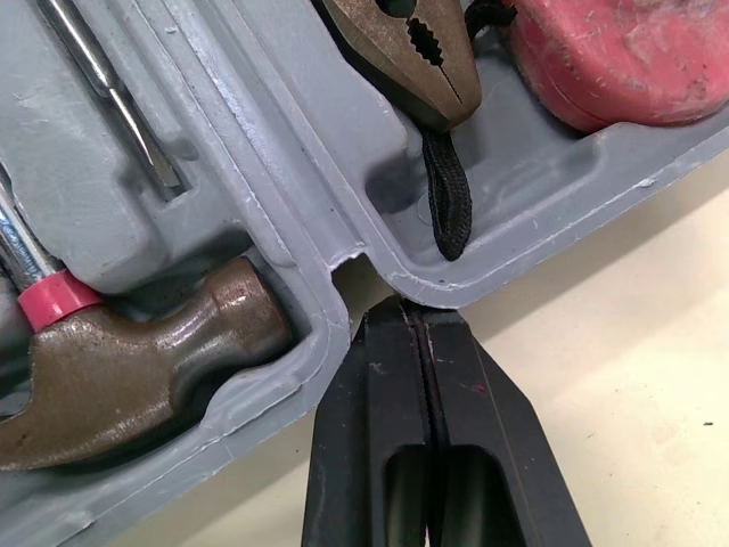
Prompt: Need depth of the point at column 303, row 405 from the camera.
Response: 3.3 inches.

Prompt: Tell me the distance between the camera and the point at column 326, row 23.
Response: 3.7 inches.

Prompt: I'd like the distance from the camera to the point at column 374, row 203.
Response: 4.1 inches.

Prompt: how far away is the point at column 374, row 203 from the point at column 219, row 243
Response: 1.4 inches.

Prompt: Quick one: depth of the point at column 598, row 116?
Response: 3.6 inches.

